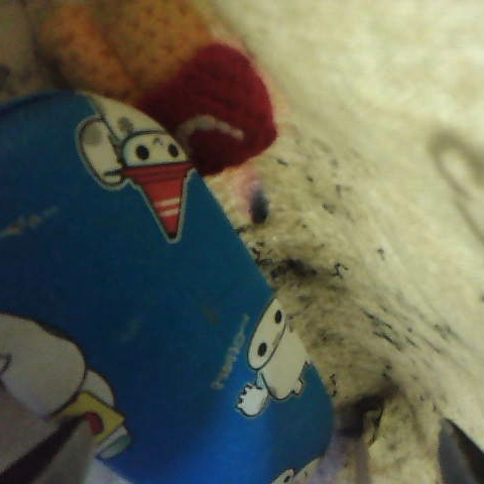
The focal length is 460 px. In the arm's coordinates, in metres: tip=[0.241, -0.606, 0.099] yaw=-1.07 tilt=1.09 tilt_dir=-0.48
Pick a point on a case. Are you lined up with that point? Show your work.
Case: pixel (124, 322)
Where the gripper would land if it went straight down: (181, 404)
Gap right in the image ~ -0.015 m
Gap up in the image ~ 0.021 m
Image right, in the arm's axes = (cos(yaw), sin(yaw)) = (cos(-1.07), sin(-1.07)) = (0.480, -0.877)
Image up, in the arm's axes = (-sin(yaw), cos(yaw)) = (0.877, 0.480)
Move = gap right * image right + gap up * image up = -0.015 * (0.480, -0.877) + 0.021 * (0.877, 0.480) = (0.011, 0.023) m
Target = tip + move = (0.241, -0.606) + (0.011, 0.023) = (0.252, -0.583) m
Distance to move = sqrt(0.011**2 + 0.023**2) = 0.025 m
Lined up (within 0.02 m)? 0.025 >= 0.02, so no
